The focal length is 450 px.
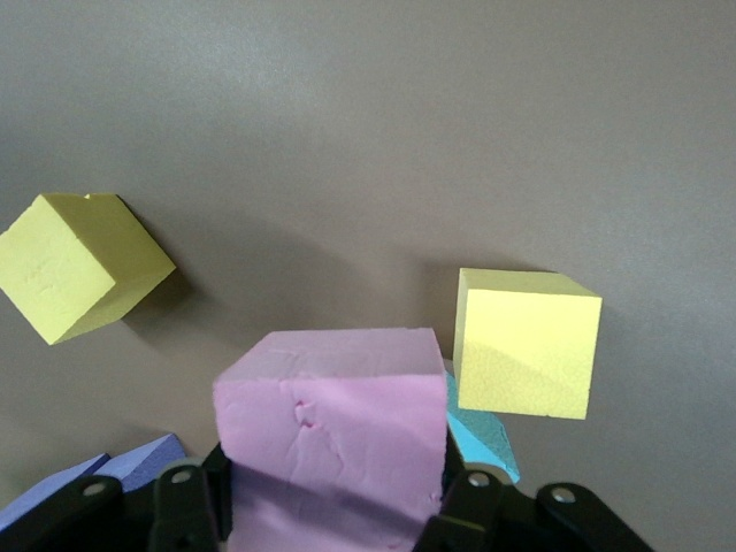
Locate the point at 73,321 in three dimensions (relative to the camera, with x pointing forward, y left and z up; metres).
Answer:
(0.243, 0.164, -0.022)

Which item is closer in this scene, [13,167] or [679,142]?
[679,142]

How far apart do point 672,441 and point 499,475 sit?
0.713 ft

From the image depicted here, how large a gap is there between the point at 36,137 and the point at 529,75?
1.024 ft

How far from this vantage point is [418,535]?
116mm

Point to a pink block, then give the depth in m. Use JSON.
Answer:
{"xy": [335, 442], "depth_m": 0.114}

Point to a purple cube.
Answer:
(116, 474)

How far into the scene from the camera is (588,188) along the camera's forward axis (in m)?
0.25

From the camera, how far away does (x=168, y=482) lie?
4.38 inches

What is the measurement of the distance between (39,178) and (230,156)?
13.7 centimetres

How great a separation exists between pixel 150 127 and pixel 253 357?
0.22m

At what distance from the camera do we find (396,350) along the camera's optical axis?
5.16 inches

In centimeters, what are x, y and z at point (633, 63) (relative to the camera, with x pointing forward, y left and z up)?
(23.5, -13.9, 11.6)

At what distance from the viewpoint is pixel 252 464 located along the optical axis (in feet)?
0.39

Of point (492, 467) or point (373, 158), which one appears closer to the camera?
point (492, 467)

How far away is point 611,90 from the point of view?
9.42 inches

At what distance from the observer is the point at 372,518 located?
11.6 centimetres

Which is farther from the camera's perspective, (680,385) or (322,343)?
(680,385)

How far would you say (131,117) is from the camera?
0.28m
